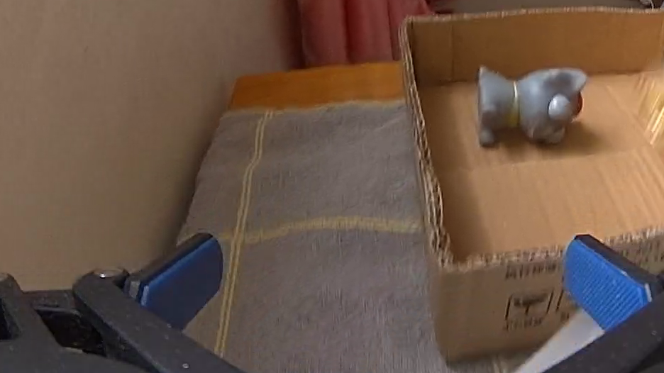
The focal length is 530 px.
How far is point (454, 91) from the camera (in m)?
0.419
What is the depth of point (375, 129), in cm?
39.8
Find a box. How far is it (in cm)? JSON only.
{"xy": [648, 247], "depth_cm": 20.5}
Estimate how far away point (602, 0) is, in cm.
144.3
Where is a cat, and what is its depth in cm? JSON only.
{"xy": [532, 99], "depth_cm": 33.5}
